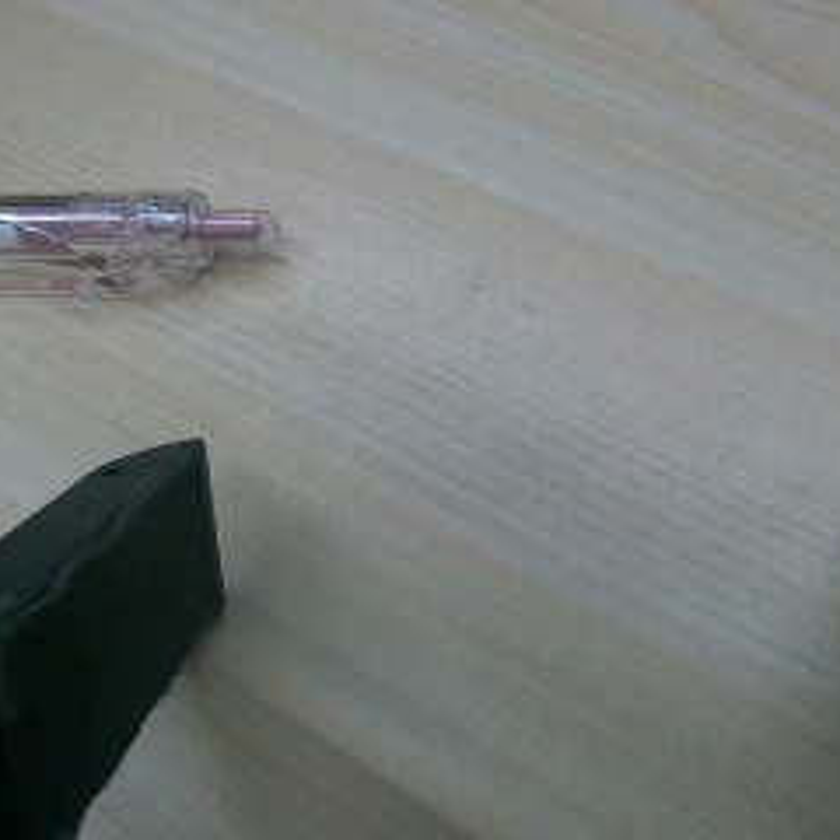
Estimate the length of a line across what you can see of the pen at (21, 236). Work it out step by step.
Physical size ≈ 1.4 cm
Edge pixels: (21, 197), (23, 292)
Size in the image = sqrt((23 - 21)^2 + (292 - 197)^2) = 95 px
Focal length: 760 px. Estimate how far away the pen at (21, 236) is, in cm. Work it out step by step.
Distance = focal length * physical size / size in the image = 760 * 1.4 / 95 = 11.2 cm
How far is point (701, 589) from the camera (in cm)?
9.8
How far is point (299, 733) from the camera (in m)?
0.09
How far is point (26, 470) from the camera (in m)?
0.10
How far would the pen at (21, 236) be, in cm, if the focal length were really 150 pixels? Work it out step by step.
Distance = focal length * physical size / size in the image = 150 * 1.4 / 95 = 2.2 cm
